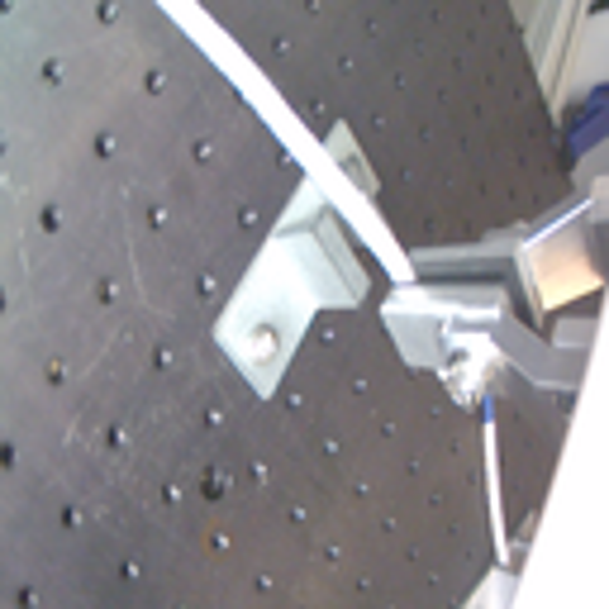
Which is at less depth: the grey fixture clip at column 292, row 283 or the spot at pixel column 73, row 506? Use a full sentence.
Comparing how far the grey fixture clip at column 292, row 283 and the spot at pixel column 73, row 506 are from the camera, the nearer is the spot at pixel column 73, row 506.
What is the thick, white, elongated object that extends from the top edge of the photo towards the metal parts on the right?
A white cable or tube
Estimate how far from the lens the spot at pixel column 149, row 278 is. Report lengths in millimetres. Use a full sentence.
The spot at pixel column 149, row 278 lies at roughly 159 millimetres from the camera.
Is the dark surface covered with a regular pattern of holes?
Yes, the dark surface has a regular pattern of holes.
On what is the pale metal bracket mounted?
On the dark perforated surface
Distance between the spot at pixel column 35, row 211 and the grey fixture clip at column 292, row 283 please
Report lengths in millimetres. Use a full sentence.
The straight-line distance between the spot at pixel column 35, row 211 and the grey fixture clip at column 292, row 283 is 95 millimetres.
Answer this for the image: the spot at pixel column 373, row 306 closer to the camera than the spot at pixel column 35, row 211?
No.
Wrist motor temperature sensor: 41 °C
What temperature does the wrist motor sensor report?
41 °C
